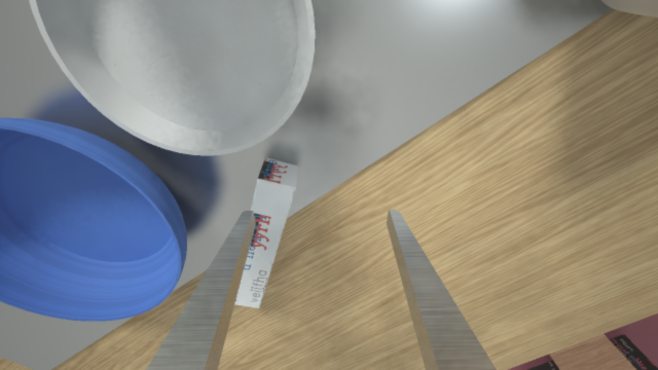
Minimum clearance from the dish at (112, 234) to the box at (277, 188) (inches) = 1.2
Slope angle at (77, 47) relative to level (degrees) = 70
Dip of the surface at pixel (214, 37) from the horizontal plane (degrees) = 0
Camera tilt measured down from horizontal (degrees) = 59
